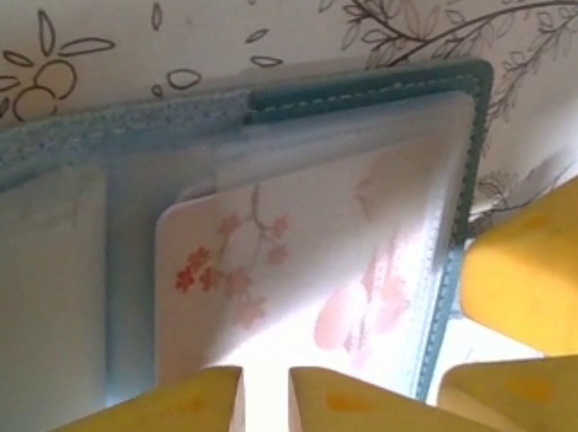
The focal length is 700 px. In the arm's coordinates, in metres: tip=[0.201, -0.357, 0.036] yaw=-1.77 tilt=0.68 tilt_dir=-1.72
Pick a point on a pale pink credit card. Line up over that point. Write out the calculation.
Pale pink credit card: at (285, 249)
Going straight down, the gripper lands at: (204, 340)
Offset right in the image ≈ 0.016 m
Offset up in the image ≈ 0.009 m
Image right, in the arm's axes = (cos(yaw), sin(yaw)) = (cos(-1.77), sin(-1.77)) = (-0.198, -0.980)
Image up, in the arm's axes = (-sin(yaw), cos(yaw)) = (0.980, -0.198)
Move = offset right × image right + offset up × image up = 0.016 × (-0.198, -0.980) + 0.009 × (0.980, -0.198) = (0.006, -0.017) m
Target = tip + move = (0.201, -0.357) + (0.006, -0.017) = (0.207, -0.374) m
Distance to move = √(0.006² + (-0.017)²) = 0.018 m
Lined up before moving (within 0.02 m)? 0.018 < 0.02, so yes
